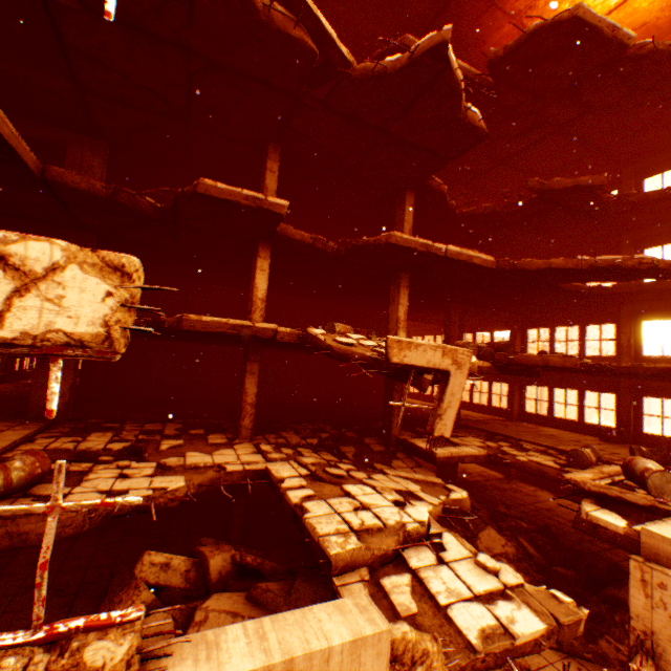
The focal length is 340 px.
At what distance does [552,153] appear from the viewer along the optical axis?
549 inches

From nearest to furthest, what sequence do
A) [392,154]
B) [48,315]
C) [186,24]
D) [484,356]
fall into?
1. [48,315]
2. [186,24]
3. [392,154]
4. [484,356]

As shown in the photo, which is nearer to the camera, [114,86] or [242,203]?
[242,203]

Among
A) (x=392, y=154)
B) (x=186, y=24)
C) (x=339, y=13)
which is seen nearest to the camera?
(x=186, y=24)

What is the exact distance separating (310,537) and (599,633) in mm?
6560

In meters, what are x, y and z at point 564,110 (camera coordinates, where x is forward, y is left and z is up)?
(11.70, -7.99, 7.84)

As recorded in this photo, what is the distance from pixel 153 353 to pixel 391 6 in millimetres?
16387

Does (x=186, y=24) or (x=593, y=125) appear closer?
(x=186, y=24)

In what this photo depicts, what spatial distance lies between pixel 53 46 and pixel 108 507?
9612 millimetres

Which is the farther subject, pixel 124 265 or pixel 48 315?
pixel 124 265

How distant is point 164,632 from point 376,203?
1344cm

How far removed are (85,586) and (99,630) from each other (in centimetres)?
738

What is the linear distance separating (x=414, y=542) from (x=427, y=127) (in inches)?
376

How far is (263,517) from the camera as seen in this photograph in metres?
11.1

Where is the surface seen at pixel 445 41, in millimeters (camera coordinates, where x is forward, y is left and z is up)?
(6633, -2166, 5814)

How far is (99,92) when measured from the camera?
8578 mm

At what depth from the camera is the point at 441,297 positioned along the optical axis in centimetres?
1526

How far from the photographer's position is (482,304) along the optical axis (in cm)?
1606

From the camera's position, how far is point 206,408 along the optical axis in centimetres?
1386

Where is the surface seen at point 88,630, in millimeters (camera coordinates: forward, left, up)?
(2156, 1587, -1897)

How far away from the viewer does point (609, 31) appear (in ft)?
27.9

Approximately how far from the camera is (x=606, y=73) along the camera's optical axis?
9.80 metres

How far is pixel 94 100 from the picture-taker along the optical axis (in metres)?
8.86
